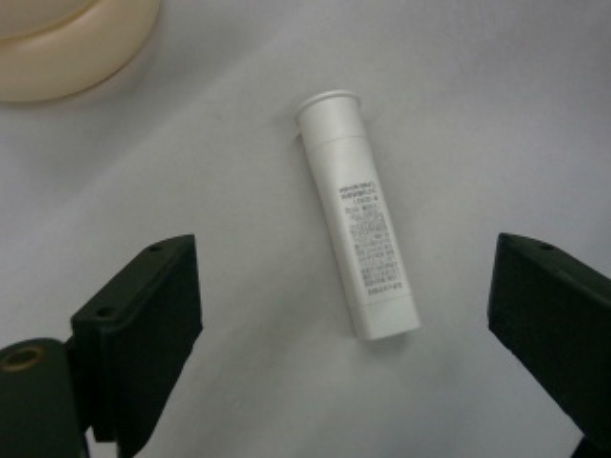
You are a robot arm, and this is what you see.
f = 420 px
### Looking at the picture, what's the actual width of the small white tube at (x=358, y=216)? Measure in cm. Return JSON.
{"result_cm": 2.2}

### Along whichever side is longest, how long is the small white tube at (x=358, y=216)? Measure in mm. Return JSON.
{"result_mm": 91}

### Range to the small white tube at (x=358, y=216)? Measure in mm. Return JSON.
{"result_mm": 145}

